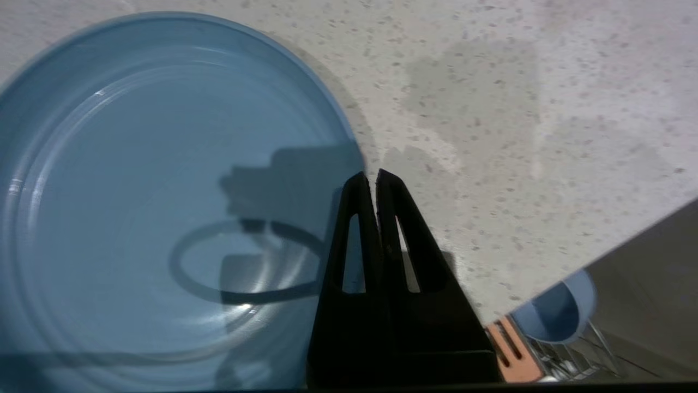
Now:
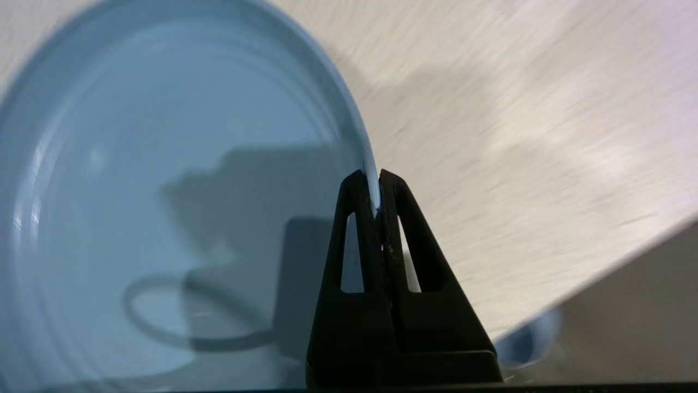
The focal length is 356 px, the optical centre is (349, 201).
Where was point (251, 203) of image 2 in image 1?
[248, 182]
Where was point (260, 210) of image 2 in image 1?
[258, 188]
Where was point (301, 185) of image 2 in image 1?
[296, 160]
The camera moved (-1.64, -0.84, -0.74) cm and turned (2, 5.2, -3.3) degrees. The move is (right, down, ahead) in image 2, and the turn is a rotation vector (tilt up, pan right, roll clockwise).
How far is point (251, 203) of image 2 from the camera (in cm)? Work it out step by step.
Same point in image 1: (248, 182)
Lens distortion: small
With the camera's turn undone = (248, 182) rotated by (-2, -5.2, 3.3) degrees = (213, 187)
Disparity in x = 213 − 251 = -38 px
Pixels from centre = 213 − 349 = -136 px
Depth = (focal length × move right − pixels from centre × move ahead) ÷ disparity = (356 × (-1.64) − (-136) × (-0.74)) ÷ (-38) = (-583.84 − 100.64) ÷ (-38) = -684.48 ÷ (-38) = 18.0 cm
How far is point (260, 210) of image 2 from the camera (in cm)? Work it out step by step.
Same point in image 1: (258, 188)
Lens distortion: small
With the camera's turn undone = (258, 188) rotated by (-2, -5.2, 3.3) degrees = (223, 194)
Disparity in x = 223 − 260 = -37 px
Pixels from centre = 223 − 349 = -126 px
Depth = (focal length × move right − pixels from centre × move ahead) ÷ disparity = (356 × (-1.64) − (-126) × (-0.74)) ÷ (-37) = (-583.84 − 93.24) ÷ (-37) = -677.08 ÷ (-37) = 18.3 cm
